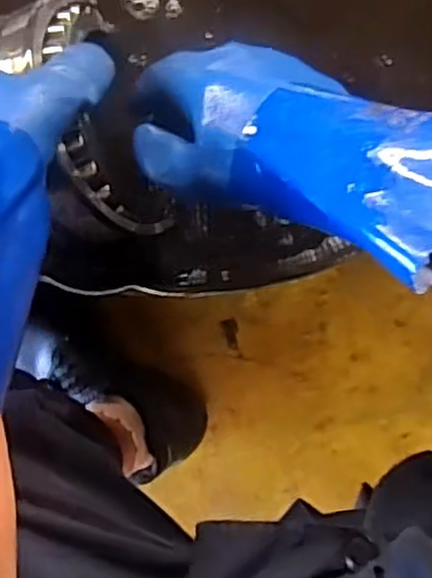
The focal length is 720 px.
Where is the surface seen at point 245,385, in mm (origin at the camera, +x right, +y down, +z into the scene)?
(33, 103, 820)

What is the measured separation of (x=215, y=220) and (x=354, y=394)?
40.8 cm

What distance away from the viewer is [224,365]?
2.672 ft

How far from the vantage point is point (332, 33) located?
0.45m

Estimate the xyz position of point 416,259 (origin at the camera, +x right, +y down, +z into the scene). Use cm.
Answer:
(7.5, -1.2, 26.9)

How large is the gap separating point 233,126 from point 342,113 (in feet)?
0.18

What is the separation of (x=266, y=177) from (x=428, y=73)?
0.615 feet

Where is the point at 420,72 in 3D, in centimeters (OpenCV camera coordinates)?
(13.1, -13.9, 44.4)

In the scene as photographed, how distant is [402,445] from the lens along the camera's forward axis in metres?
0.82

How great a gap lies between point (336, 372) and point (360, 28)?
450 mm

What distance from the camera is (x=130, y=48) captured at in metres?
0.46

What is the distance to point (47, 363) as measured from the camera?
0.77 m

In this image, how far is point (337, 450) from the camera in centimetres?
82.9

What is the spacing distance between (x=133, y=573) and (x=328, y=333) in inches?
17.24

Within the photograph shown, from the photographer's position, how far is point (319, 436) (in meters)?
0.83

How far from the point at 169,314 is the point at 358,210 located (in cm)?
52.1

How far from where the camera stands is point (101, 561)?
0.40 meters

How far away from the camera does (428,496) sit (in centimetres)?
41.3
